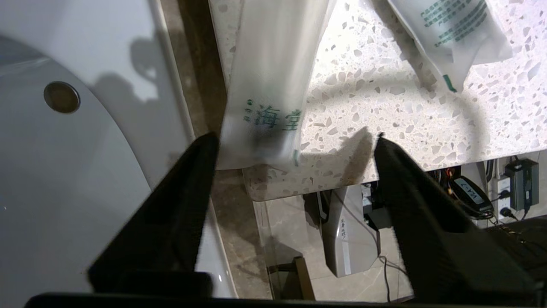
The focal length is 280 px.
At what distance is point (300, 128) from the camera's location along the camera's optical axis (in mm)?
124

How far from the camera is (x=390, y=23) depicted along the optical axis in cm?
11.9

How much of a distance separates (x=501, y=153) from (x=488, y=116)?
2.5 cm

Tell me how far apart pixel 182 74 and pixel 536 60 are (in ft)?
1.139

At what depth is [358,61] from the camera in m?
0.124

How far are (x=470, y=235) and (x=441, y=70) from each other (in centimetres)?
7.0

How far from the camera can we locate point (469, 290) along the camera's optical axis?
6.2 centimetres

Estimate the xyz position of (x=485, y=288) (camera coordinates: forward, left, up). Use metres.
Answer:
(0.062, -0.048, -0.029)

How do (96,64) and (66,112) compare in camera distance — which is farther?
(66,112)

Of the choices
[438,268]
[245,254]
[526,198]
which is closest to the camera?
[438,268]

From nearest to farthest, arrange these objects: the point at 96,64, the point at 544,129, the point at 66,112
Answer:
1. the point at 544,129
2. the point at 96,64
3. the point at 66,112

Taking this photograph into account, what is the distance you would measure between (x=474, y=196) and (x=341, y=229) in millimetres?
667

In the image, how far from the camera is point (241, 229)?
0.474 meters

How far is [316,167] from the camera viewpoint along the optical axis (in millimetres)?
143

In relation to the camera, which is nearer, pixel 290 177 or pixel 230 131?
pixel 230 131

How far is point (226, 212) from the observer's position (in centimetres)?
45.9

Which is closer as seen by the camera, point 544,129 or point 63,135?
point 544,129

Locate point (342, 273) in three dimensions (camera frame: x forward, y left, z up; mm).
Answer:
(1036, -264, -427)

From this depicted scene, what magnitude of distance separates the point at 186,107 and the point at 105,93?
0.098 meters

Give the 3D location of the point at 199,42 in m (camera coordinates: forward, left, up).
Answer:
(0.363, 0.094, 0.151)

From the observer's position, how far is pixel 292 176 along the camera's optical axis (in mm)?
145

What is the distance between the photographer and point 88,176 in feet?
2.646

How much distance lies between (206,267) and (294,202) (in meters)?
0.774
